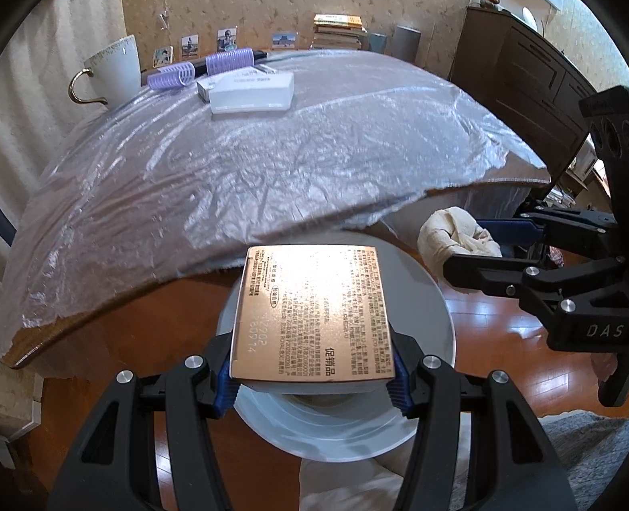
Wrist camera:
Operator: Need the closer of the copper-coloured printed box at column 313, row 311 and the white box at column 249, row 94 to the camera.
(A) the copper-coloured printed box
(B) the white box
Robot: (A)
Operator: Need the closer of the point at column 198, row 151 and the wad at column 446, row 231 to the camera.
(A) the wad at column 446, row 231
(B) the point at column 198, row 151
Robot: (A)
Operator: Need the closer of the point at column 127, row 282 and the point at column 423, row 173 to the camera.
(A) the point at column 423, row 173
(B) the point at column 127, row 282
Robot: (B)
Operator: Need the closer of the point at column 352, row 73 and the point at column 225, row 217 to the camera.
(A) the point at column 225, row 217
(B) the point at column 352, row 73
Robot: (A)
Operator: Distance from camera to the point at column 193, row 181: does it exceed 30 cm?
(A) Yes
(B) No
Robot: (B)
